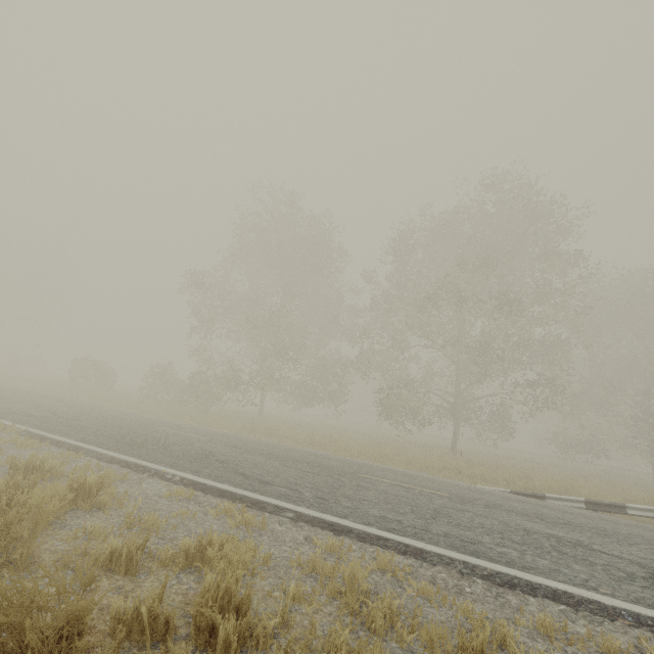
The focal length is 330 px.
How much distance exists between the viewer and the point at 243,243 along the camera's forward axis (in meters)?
26.9

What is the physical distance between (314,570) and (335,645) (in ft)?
4.19

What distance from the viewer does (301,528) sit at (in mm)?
4957

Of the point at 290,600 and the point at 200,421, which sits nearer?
the point at 290,600

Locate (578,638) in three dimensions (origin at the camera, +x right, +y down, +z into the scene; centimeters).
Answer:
(247, 306, 321)

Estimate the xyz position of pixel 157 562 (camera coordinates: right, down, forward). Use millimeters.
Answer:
(-1765, 2458, 3412)

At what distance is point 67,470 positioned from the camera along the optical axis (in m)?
6.02

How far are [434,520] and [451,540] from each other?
0.77 m

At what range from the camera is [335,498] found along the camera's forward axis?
20.5 ft

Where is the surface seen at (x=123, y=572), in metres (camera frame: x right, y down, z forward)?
(-1.95, 2.35, 3.12)

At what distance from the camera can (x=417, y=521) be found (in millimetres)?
5613

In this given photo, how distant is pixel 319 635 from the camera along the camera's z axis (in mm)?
2744

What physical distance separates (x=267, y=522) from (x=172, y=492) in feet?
5.80

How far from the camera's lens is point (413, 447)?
2047cm

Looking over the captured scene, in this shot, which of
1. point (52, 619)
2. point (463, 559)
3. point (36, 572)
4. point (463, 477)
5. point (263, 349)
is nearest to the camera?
point (52, 619)

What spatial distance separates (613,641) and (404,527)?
2620 mm

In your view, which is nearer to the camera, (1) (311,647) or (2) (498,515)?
(1) (311,647)

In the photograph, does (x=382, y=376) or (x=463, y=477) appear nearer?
(x=463, y=477)

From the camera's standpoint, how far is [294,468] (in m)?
8.18

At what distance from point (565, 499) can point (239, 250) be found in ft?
81.2

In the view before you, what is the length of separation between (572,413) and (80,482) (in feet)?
99.3

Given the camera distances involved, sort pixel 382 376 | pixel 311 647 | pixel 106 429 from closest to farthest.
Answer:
pixel 311 647
pixel 106 429
pixel 382 376

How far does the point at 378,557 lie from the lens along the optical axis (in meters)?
4.14
